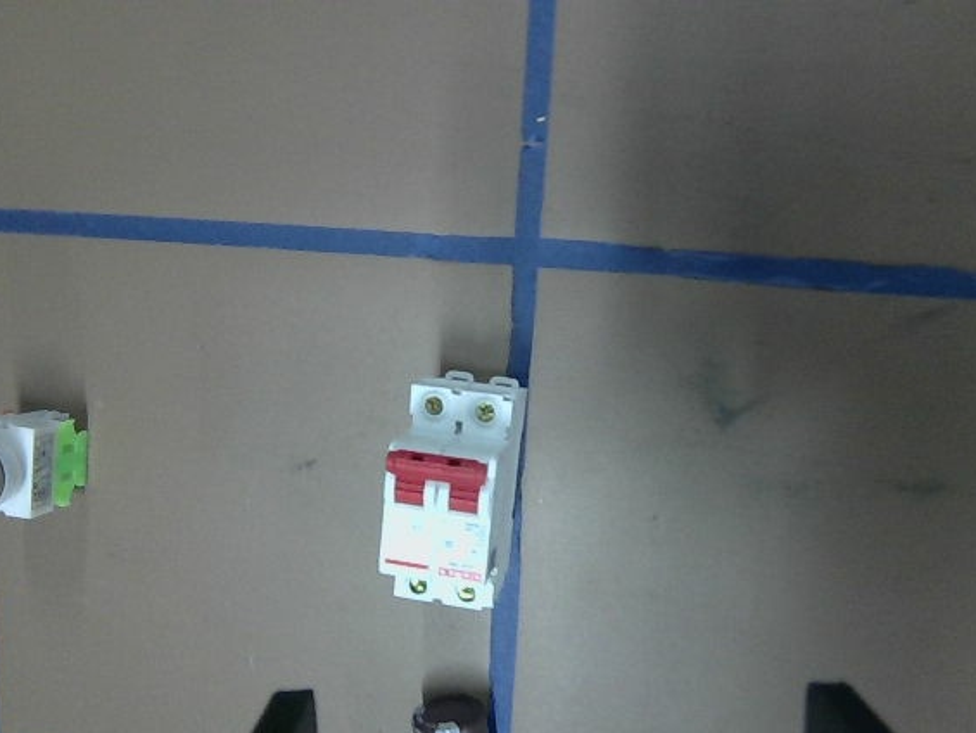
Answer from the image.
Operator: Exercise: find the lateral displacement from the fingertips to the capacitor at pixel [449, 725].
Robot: The horizontal offset in the image from the tool tip to the capacitor at pixel [449, 725] is 0.029 m left.
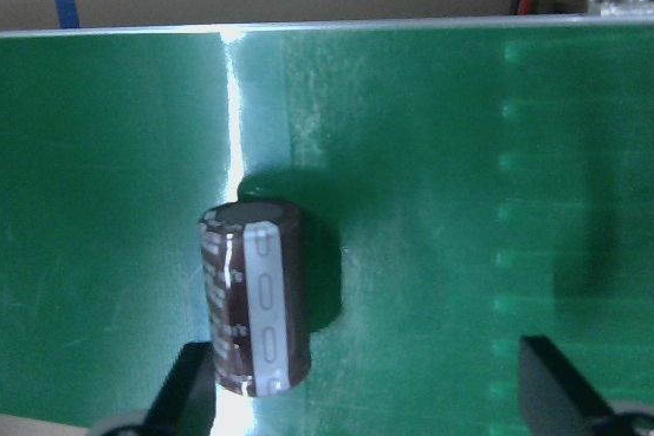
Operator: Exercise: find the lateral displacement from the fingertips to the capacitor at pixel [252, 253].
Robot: The horizontal offset in the image from the tool tip to the capacitor at pixel [252, 253] is 0.031 m left.
